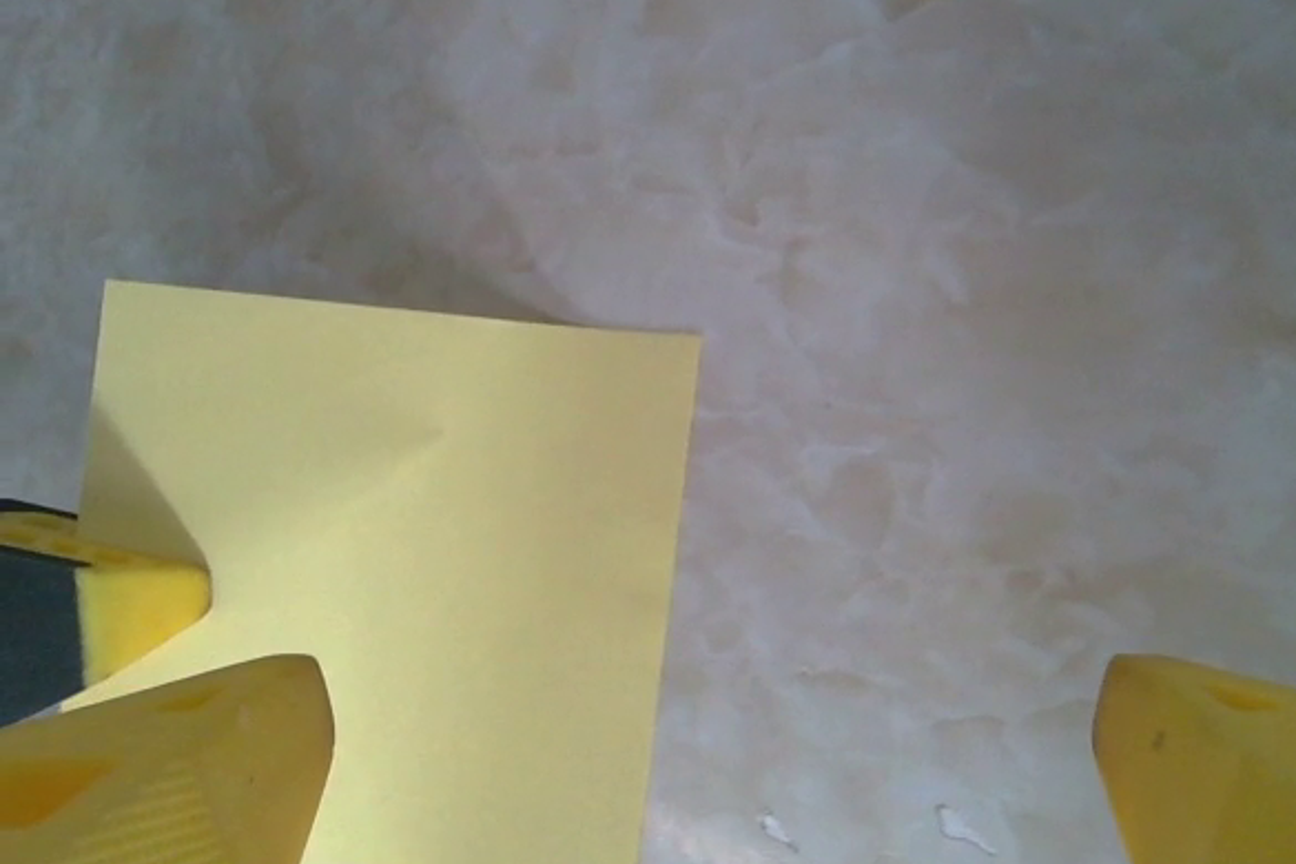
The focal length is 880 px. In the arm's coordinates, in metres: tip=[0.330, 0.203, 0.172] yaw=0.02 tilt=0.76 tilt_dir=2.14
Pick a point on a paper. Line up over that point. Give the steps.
Paper: at (422, 499)
Spot straight below the gripper: (974, 596)
Error right in the image: about -0.175 m
Error up in the image: about 0.029 m
Image right, in the arm's axes = (cos(yaw), sin(yaw)) = (cos(0.02), sin(0.02)) = (1.000, 0.020)
Image up, in the arm's axes = (-sin(yaw), cos(yaw)) = (-0.020, 1.000)
Move = error right * image right + error up * image up = -0.175 * (1.000, 0.020) + 0.029 * (-0.020, 1.000) = (-0.176, 0.026) m
Goal = tip + move = (0.330, 0.203) + (-0.176, 0.026) = (0.154, 0.229) m
Distance to move = sqrt((-0.176)^2 + 0.026^2) = 0.178 m
Lined up to begin with (within 0.02 m)? 0.178 >= 0.02, so no
